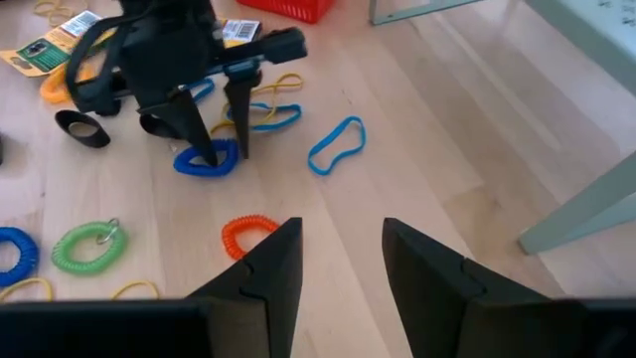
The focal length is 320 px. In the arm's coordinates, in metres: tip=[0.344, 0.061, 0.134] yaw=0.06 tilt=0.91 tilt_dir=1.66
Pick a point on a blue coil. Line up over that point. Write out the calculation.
Blue coil: at (204, 162)
Going straight down, the gripper lands at: (340, 308)
Offset right in the image ≈ -0.120 m
Offset up in the image ≈ 0.126 m
Image right, in the arm's axes = (cos(yaw), sin(yaw)) = (cos(0.06), sin(0.06)) = (0.998, 0.060)
Image up, in the arm's axes = (-sin(yaw), cos(yaw)) = (-0.060, 0.998)
Move = offset right × image right + offset up × image up = -0.120 × (0.998, 0.060) + 0.126 × (-0.060, 0.998) = (-0.127, 0.119) m
Target = tip + move = (0.344, 0.061) + (-0.127, 0.119) = (0.217, 0.180) m
Distance to move = √((-0.127)² + 0.119²) = 0.174 m
Lined up to begin with (within 0.02 m)? 0.174 ≥ 0.02, so no
